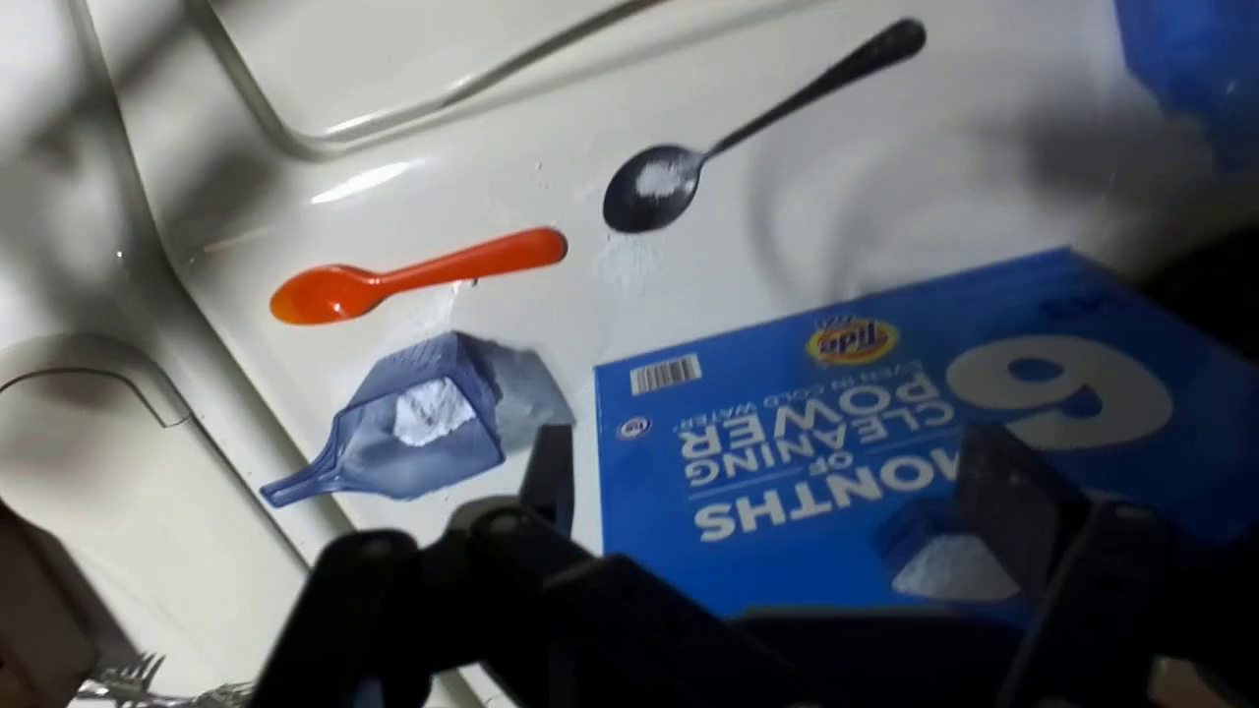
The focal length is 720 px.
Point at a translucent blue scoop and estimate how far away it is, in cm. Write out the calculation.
Location: (413, 441)
Opposite edges: (357, 389), (400, 500)
Apparent size = √((400 - 357)² + (500 - 389)²) = 119 px
True size ≈ 6.5 cm
Depth = focal length · true size / apparent size = 720 · 6.5 / 119 = 39.3 cm
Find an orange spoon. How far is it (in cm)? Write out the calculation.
Location: (329, 293)
Opposite edges: (271, 305), (566, 246)
Apparent size = √((566 - 271)² + (305 - 246)²) = 301 px
True size ≈ 16.7 cm
Depth = focal length · true size / apparent size = 720 · 16.7 / 301 = 39.9 cm
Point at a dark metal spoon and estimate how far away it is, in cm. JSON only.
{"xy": [649, 195], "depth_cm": 38.8}
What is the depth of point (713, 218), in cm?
39.8
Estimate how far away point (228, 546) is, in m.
0.483
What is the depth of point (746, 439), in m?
0.344
